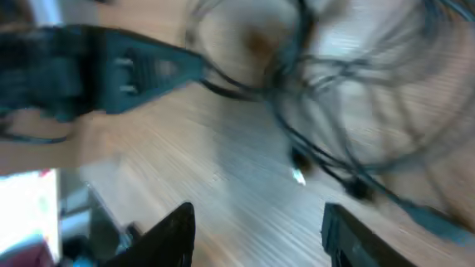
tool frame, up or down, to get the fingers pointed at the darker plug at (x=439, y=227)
down
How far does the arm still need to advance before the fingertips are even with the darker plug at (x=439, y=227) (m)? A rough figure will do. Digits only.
0.05
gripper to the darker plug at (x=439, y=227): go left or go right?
right
